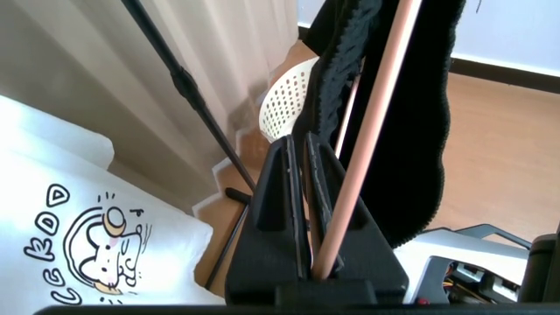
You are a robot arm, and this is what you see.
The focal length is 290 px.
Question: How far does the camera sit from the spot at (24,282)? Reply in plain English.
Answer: Relative to the camera, the spot at (24,282) sits at a depth of 31.1 centimetres.

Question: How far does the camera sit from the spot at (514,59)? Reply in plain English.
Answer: Relative to the camera, the spot at (514,59) sits at a depth of 122.2 centimetres.

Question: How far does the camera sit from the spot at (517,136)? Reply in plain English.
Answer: Relative to the camera, the spot at (517,136) sits at a depth of 120.6 centimetres.

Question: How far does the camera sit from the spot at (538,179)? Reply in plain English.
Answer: Relative to the camera, the spot at (538,179) sits at a depth of 111.7 centimetres.

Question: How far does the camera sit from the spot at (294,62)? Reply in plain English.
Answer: Relative to the camera, the spot at (294,62) sits at a depth of 160.9 centimetres.

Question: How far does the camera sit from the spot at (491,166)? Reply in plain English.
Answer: Relative to the camera, the spot at (491,166) sits at a depth of 117.0 centimetres.

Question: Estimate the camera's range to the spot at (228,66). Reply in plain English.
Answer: The spot at (228,66) sits 107.0 centimetres from the camera.

